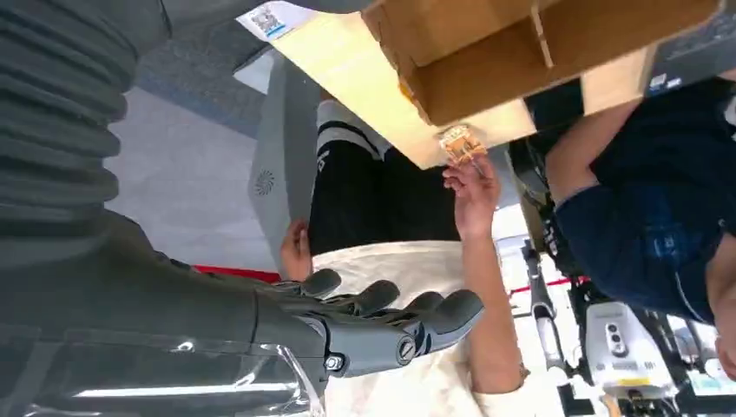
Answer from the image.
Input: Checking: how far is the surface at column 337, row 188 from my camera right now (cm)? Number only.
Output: 86.1
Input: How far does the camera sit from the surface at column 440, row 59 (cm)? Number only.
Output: 31.8
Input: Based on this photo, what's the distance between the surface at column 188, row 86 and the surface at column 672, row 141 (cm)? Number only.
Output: 164.8
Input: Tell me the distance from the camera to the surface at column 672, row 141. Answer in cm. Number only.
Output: 79.2
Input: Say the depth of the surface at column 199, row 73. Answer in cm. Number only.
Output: 150.3
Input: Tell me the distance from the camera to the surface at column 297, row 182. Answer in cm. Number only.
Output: 128.8
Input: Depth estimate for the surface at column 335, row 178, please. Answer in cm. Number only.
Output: 87.0
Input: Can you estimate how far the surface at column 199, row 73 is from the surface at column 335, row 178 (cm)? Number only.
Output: 99.8
